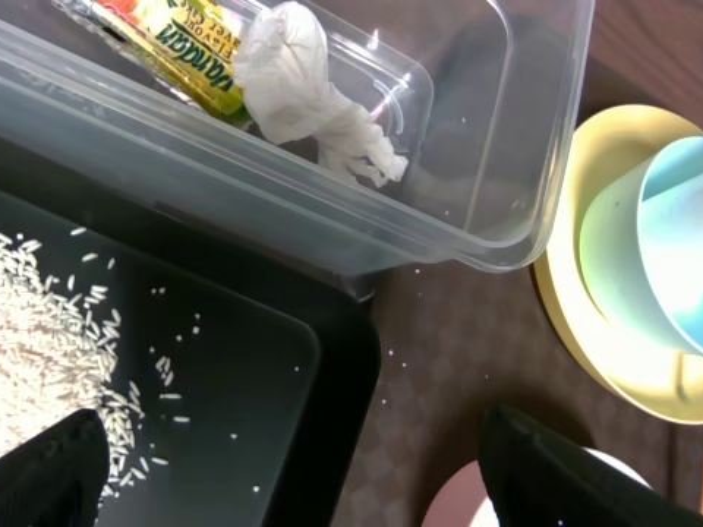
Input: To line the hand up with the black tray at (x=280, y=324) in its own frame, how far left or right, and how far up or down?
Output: 0.003 metres left and 0.046 metres down
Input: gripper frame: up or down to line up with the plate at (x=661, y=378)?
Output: down
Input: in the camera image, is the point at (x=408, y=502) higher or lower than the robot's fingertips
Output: lower
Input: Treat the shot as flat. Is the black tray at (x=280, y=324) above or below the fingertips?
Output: above
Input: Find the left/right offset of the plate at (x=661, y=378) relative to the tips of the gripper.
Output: 0.214 metres right
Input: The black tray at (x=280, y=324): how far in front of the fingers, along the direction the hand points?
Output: 0.110 metres
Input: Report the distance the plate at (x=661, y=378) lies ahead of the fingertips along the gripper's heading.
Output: 0.144 metres
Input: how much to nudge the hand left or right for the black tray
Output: 0.003 metres left
